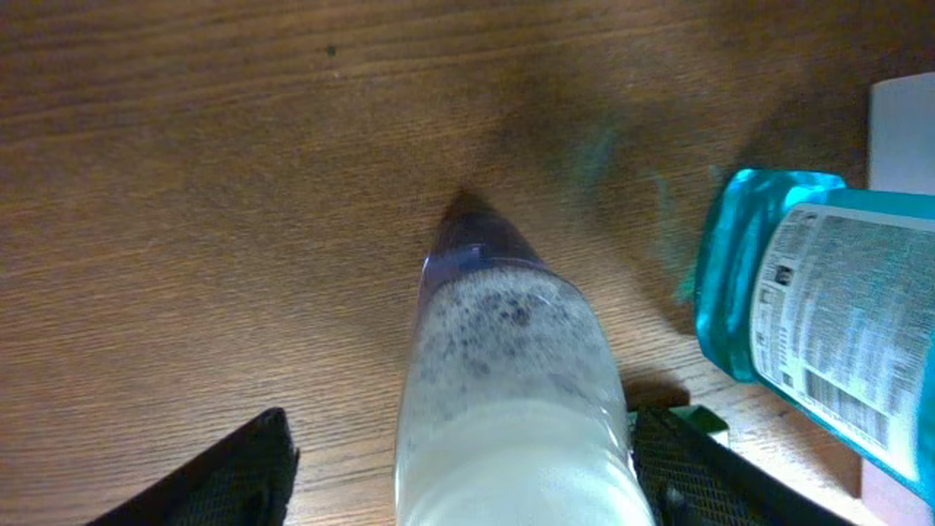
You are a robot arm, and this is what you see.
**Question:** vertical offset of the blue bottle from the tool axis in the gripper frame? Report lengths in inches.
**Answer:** 0.5 inches up

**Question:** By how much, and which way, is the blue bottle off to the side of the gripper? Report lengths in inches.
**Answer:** 3.8 inches to the right

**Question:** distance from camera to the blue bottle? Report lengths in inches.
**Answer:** 5.1 inches

